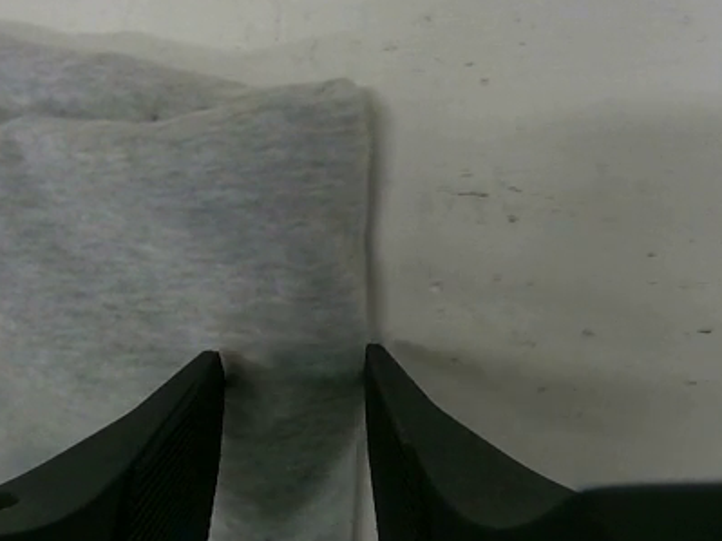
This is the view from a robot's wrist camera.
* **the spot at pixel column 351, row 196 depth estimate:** 14.6 cm.
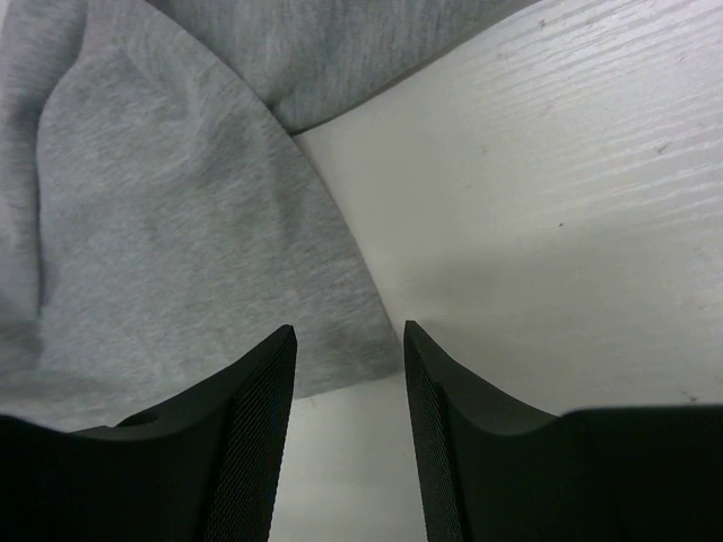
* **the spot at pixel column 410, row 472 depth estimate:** 17.7 cm.
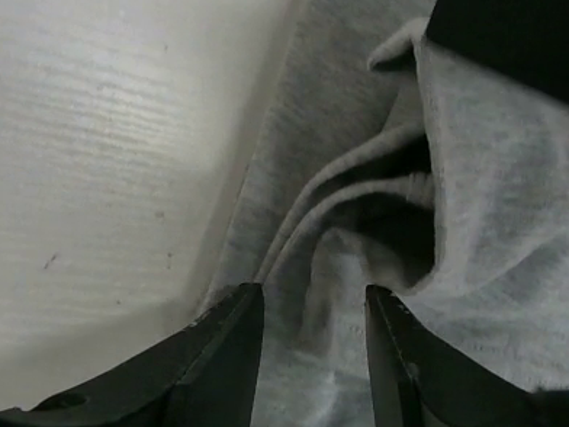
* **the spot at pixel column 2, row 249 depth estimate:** 13.4 cm.
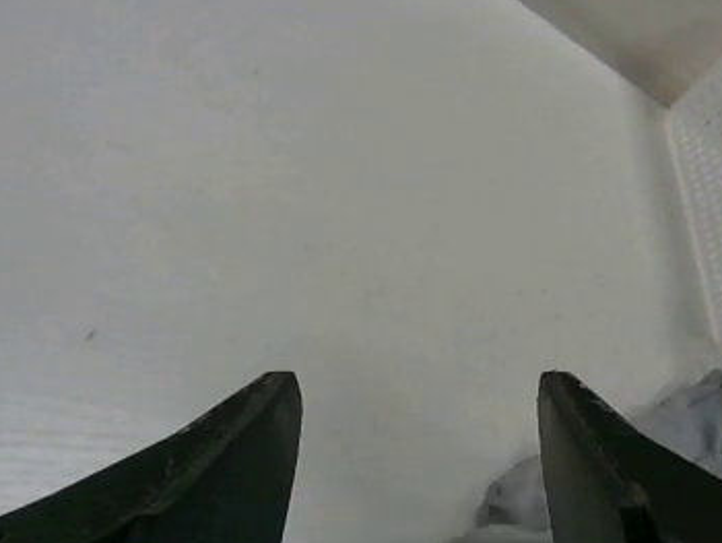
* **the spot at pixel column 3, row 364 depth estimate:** 28.9 cm.
